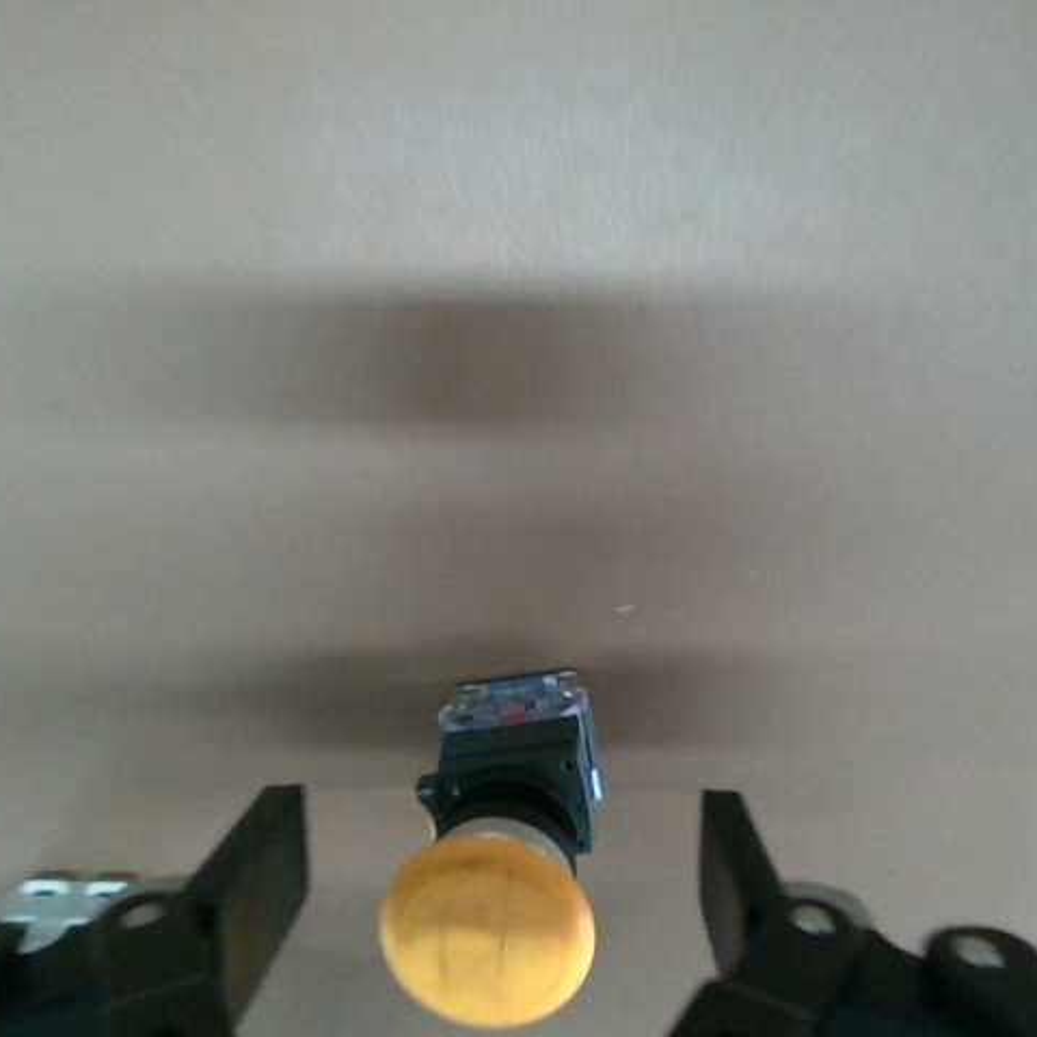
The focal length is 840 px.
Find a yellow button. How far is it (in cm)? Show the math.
Position in the image: (485, 923)
Endpoints: (381, 932), (595, 932)
Size in pixels = 595 − 381 = 214 px
Physical size ≈ 3.7 cm
Depth = focal length × physical size / size in pixels = 840 × 3.7 / 214 = 14.5 cm
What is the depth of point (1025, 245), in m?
0.189
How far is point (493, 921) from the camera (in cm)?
14.0
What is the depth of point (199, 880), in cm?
12.1
